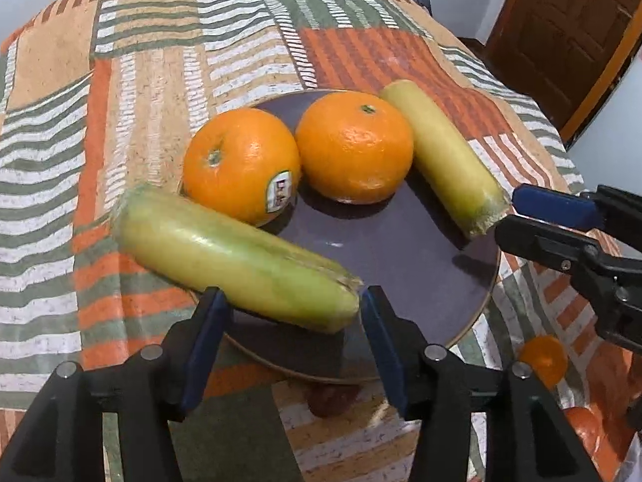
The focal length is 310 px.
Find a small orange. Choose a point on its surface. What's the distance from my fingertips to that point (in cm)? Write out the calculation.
Where the fingertips would meet: at (296, 295), depth ≈ 13.1 cm
Small orange: at (355, 141), depth ≈ 14.6 cm
Ahead = object depth − fingertip depth = 14.6 − 13.1 = 1.5 cm
Right of the fingertips ≈ 2.9 cm
Down from the fingertips ≈ -7.1 cm
Distance = √(ahead² + right² + down²) = √(1.5² + 2.9² + (-7.1)²) = 7.8 cm
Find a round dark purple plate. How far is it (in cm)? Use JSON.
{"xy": [404, 245], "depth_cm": 17.2}
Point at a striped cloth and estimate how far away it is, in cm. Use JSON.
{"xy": [45, 254], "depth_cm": 15.7}
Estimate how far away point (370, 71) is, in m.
0.267
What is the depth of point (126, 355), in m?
0.126
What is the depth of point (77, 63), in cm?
22.7
